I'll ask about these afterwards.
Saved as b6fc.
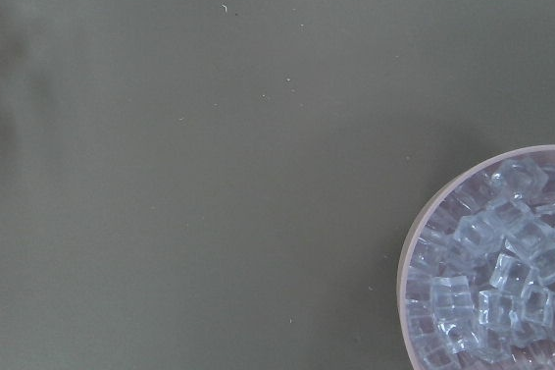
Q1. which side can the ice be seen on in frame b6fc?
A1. right

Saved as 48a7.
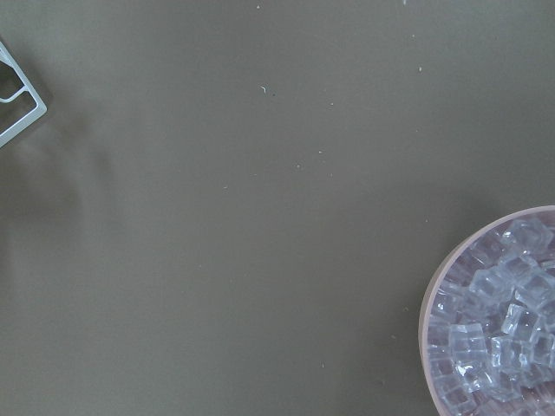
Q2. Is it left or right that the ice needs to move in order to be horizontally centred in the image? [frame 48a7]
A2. left

